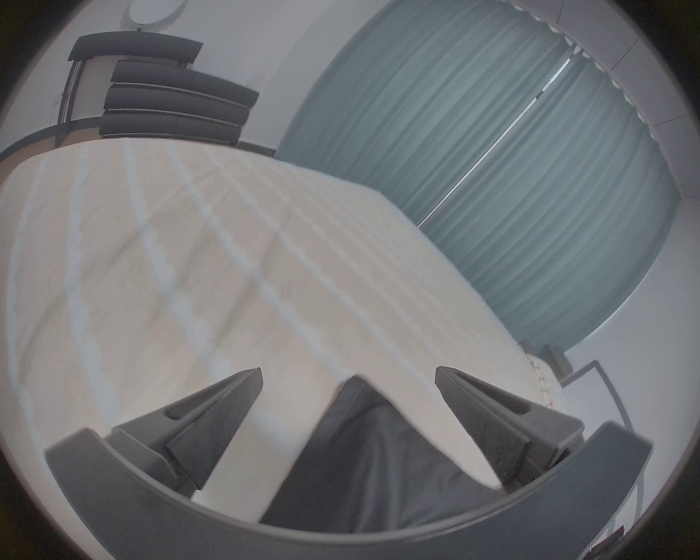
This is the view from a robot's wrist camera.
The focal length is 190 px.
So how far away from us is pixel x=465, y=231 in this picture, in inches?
47.0
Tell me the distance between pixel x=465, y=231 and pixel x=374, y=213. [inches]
36.6
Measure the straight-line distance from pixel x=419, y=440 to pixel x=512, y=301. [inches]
60.5
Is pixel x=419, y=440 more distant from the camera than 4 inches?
yes
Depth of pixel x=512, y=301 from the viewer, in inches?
45.1
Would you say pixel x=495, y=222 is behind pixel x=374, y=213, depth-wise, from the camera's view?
yes
